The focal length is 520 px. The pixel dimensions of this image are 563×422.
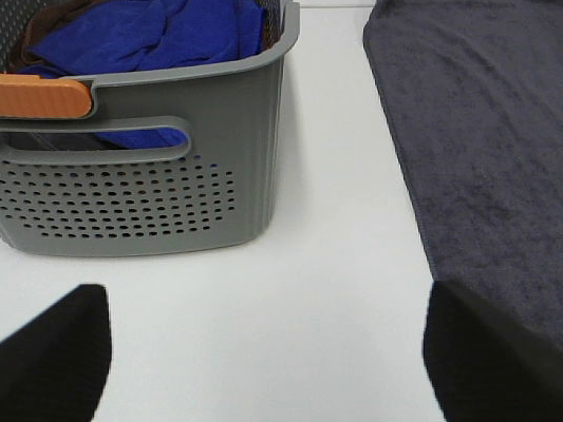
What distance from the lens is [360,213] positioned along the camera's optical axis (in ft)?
1.548

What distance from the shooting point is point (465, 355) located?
10.4cm

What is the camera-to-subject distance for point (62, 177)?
0.343 meters

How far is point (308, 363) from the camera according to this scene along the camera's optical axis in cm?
38.2

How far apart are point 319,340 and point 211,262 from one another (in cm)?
10.9

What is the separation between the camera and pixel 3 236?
1.344 ft

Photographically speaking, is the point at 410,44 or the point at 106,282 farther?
the point at 410,44

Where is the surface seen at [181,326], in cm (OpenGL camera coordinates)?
(-7.6, -8.7, -39.8)

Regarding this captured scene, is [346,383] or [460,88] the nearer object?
[346,383]

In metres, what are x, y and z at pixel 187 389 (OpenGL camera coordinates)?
(-0.065, -0.123, -0.368)

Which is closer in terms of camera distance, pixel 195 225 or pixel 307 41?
pixel 195 225

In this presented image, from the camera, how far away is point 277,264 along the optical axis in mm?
435

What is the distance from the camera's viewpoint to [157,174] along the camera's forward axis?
1.144 feet

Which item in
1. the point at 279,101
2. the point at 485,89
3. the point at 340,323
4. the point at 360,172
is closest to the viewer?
the point at 279,101

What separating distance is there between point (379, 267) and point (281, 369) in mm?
119

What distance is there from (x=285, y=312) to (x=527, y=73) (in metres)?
0.425

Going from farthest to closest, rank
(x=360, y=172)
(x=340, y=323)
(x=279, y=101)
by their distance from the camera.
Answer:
1. (x=360, y=172)
2. (x=340, y=323)
3. (x=279, y=101)

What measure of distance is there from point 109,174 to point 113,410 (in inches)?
6.26

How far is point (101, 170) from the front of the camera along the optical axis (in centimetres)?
33.9

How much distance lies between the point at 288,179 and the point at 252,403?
20.9 centimetres

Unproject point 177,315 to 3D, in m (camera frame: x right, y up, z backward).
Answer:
(-0.079, -0.080, -0.403)

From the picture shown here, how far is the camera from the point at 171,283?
1.381 feet

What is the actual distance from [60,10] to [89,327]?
1.729ft
